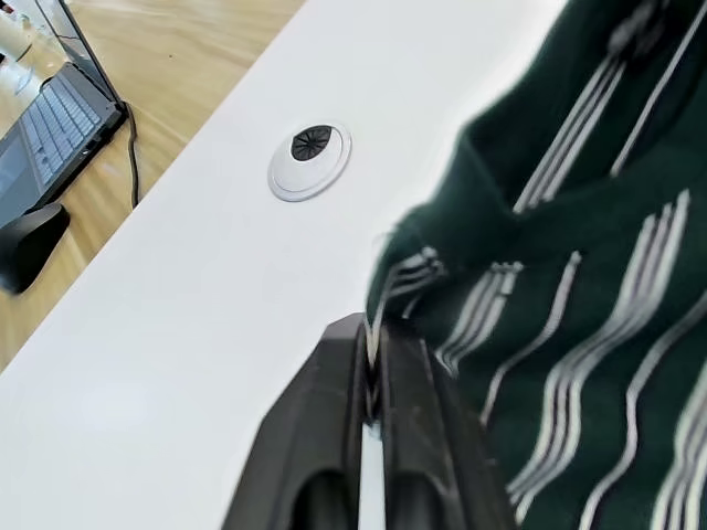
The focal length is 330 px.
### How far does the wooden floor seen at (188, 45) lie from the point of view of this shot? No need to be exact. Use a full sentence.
The camera is separated from the wooden floor seen at (188, 45) by 39 cm.

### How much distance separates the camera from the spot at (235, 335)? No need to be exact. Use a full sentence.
The range from the camera to the spot at (235, 335) is 19 cm.

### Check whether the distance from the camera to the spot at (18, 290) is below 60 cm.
yes

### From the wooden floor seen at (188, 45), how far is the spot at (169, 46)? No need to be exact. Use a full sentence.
As the crow flies, the wooden floor seen at (188, 45) to the spot at (169, 46) is 4 cm.

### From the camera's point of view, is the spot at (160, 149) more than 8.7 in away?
yes

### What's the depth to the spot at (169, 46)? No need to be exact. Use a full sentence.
The z-distance from the camera to the spot at (169, 46) is 41 cm.

